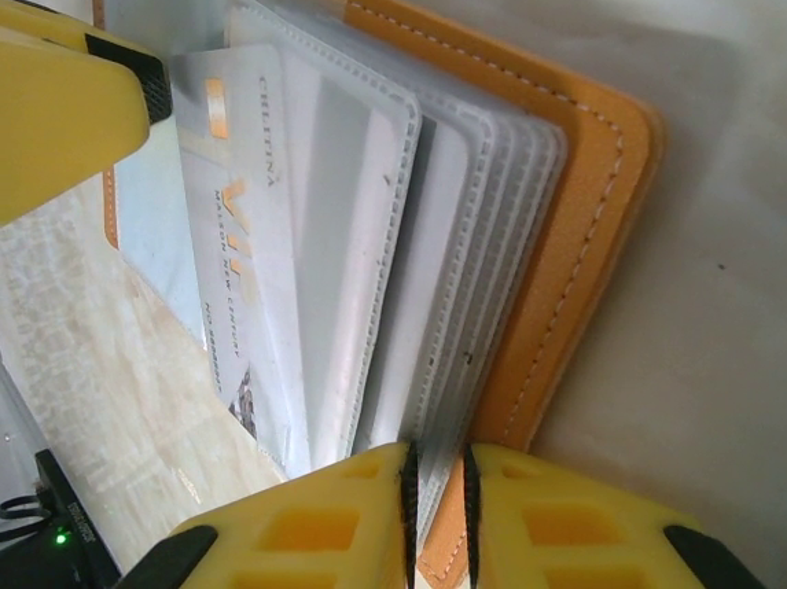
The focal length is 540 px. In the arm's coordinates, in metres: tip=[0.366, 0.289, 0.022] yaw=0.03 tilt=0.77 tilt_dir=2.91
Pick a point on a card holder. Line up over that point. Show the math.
Card holder: at (577, 206)
Spot straight below the gripper: (443, 469)
Offset right in the image ≈ 0.021 m
Offset up in the image ≈ 0.047 m
Image right, in the arm's axes = (cos(yaw), sin(yaw)) = (cos(0.03), sin(0.03)) = (1.000, 0.030)
Image up, in the arm's axes = (-sin(yaw), cos(yaw)) = (-0.030, 1.000)
Move = offset right * image right + offset up * image up = 0.021 * (1.000, 0.030) + 0.047 * (-0.030, 1.000) = (0.020, 0.048) m
Target = tip + move = (0.366, 0.289) + (0.020, 0.048) = (0.386, 0.337) m
Length of the move = sqrt(0.020^2 + 0.048^2) = 0.052 m
Lined up before the move (within 0.02 m)? 0.052 >= 0.02, so no
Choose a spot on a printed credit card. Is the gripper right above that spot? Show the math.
Printed credit card: at (254, 245)
Spot straight below the gripper: (443, 469)
Offset right in the image ≈ -0.040 m
Offset up in the image ≈ 0.035 m
Image right, in the arm's axes = (cos(yaw), sin(yaw)) = (cos(0.03), sin(0.03)) = (1.000, 0.030)
Image up, in the arm's axes = (-sin(yaw), cos(yaw)) = (-0.030, 1.000)
Move = offset right * image right + offset up * image up = -0.040 * (1.000, 0.030) + 0.035 * (-0.030, 1.000) = (-0.041, 0.034) m
Target = tip + move = (0.366, 0.289) + (-0.041, 0.034) = (0.325, 0.323) m
Length of the move = sqrt((-0.041)^2 + 0.034^2) = 0.053 m
Lined up (within 0.02 m)? 0.053 >= 0.02, so no
